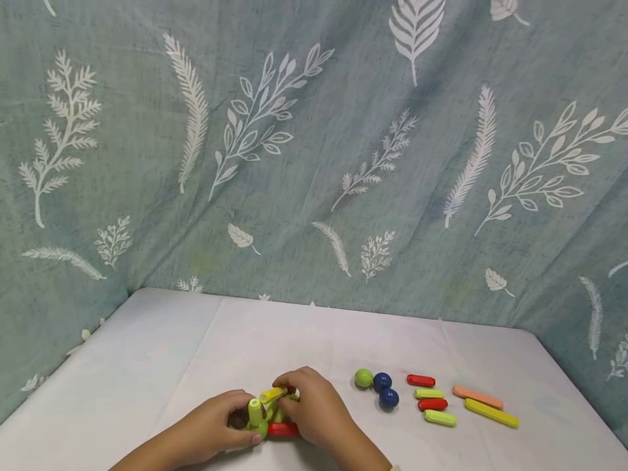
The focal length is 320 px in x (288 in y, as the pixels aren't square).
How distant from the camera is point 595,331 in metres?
0.640

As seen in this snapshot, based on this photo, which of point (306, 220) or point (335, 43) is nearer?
point (335, 43)

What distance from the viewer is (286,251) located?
74.0 centimetres

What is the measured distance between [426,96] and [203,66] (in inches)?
16.08

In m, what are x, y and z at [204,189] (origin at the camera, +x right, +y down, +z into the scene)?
(-0.230, -0.107, 0.670)

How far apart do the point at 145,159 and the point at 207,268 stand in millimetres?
324

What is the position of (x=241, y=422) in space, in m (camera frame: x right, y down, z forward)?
(-0.114, 0.326, 0.500)

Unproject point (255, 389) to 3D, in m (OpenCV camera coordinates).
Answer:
(-0.100, 0.292, 0.545)

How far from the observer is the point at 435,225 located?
0.712 meters

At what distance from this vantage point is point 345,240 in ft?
2.432

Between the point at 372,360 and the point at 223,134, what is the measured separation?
0.591 m

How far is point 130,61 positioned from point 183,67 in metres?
0.078

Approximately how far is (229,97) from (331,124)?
0.661ft

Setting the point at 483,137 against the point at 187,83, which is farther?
the point at 483,137

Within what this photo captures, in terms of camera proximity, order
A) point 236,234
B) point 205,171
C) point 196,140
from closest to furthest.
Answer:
point 196,140 → point 205,171 → point 236,234

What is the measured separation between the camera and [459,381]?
24.39 inches

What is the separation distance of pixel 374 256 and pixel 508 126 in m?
0.399

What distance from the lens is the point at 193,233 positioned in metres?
0.758

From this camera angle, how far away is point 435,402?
571 millimetres

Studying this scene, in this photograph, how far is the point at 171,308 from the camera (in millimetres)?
752

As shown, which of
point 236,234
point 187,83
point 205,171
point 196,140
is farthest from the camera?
point 236,234

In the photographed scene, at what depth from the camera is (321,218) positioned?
2.294 feet
